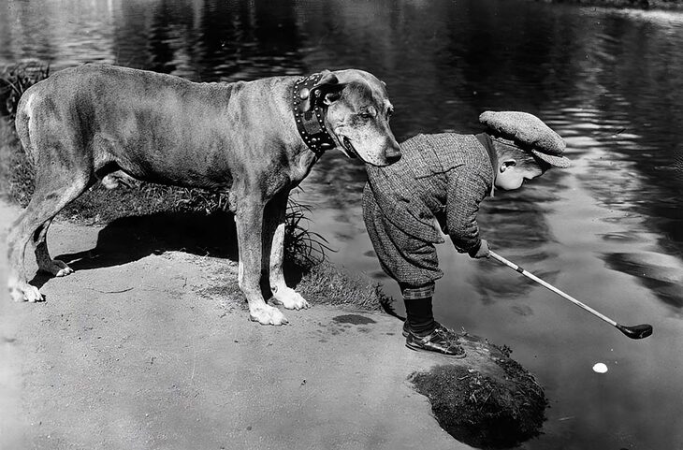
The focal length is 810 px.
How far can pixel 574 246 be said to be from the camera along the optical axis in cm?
887

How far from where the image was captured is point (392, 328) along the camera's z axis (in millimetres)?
6016

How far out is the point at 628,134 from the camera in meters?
12.7

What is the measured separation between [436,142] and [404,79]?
36.8 ft

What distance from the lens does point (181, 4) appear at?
88.6 ft

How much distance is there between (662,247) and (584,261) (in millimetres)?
1044

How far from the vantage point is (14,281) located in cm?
554

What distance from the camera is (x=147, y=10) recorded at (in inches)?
977

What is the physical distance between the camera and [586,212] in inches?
383

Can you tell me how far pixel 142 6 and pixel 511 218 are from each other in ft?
64.5

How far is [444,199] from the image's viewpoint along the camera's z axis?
5379 millimetres

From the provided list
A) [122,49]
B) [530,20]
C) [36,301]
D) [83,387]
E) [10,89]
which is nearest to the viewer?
[83,387]

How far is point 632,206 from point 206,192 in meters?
5.27

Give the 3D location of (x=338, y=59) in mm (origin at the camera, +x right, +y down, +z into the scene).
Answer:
(-72, -3622, 17609)

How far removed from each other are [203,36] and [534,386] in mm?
16791

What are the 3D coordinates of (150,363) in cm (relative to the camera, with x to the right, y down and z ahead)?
(-118, 85, 495)

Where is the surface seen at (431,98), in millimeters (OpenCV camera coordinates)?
(1656, -2317, 14766)

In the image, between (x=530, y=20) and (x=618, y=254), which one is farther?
(x=530, y=20)

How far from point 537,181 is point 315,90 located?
6.56 m

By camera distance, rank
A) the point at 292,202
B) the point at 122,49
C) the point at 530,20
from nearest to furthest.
the point at 292,202
the point at 122,49
the point at 530,20

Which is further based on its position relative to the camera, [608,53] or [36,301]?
[608,53]

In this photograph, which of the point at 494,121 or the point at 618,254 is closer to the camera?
the point at 494,121

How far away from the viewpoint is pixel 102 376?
15.6 feet
